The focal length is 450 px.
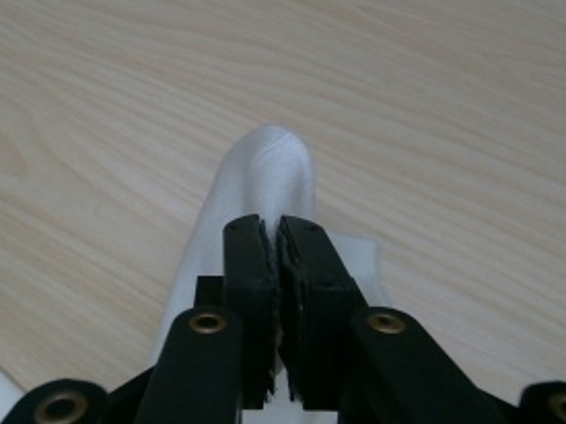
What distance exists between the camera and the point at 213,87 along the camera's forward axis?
0.23 metres

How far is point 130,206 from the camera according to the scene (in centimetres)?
19.2

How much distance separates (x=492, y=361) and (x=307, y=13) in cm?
20.2

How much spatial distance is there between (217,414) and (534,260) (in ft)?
0.60

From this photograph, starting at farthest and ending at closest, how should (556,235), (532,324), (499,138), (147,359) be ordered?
(499,138)
(556,235)
(532,324)
(147,359)

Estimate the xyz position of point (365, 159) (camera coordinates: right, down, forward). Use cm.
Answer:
(3.8, -2.4, 21.6)

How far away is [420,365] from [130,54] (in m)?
0.23

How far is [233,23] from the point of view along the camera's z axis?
0.26 metres

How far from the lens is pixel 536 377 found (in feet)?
0.57

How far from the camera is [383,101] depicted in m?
0.23

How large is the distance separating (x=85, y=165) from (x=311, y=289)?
0.16m

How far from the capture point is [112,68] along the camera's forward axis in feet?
0.76

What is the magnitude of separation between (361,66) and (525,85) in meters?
0.08

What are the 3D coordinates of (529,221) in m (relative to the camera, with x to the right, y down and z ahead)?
(0.106, 0.004, 0.207)

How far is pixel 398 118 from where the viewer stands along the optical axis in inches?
9.06

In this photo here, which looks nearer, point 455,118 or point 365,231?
point 365,231

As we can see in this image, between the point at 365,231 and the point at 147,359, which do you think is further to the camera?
the point at 365,231

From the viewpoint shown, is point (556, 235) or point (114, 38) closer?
point (556, 235)

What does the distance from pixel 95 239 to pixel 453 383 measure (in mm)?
160

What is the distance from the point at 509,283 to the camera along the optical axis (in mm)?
192

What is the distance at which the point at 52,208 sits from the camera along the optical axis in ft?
0.62

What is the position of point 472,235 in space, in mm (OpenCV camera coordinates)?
(80, 10, 201)

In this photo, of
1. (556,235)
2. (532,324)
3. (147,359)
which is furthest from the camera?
(556,235)
